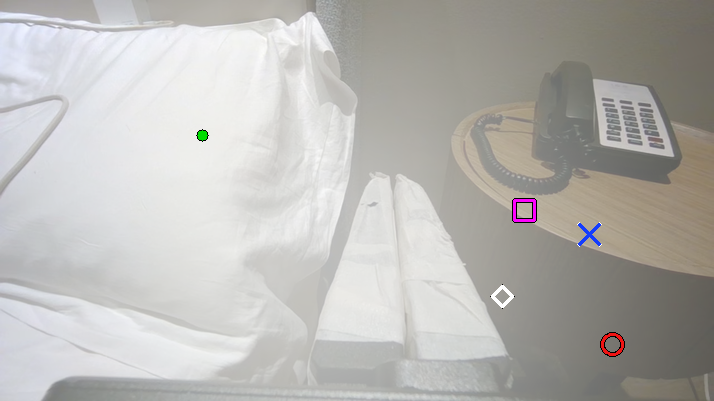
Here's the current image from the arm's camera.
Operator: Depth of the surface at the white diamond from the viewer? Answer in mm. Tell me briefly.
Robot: About 411 mm from the camera.
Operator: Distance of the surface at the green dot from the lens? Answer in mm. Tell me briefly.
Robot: Roughly 319 mm from the viewpoint.
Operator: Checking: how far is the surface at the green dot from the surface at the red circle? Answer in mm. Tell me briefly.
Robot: Roughly 440 mm in a straight line.
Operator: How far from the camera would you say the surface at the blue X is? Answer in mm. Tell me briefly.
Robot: It's about 338 mm away.
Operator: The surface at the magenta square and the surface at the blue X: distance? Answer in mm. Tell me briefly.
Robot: About 61 mm.
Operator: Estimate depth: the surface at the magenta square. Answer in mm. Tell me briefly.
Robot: It's about 363 mm away.
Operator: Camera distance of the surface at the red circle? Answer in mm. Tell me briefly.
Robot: Estimated at 359 mm.
